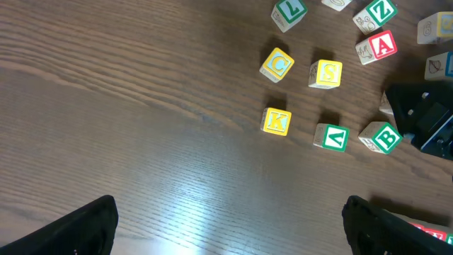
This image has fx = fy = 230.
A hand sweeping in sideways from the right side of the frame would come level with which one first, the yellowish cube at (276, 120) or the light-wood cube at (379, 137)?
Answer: the light-wood cube
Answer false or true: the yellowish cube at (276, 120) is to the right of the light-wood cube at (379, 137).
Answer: false
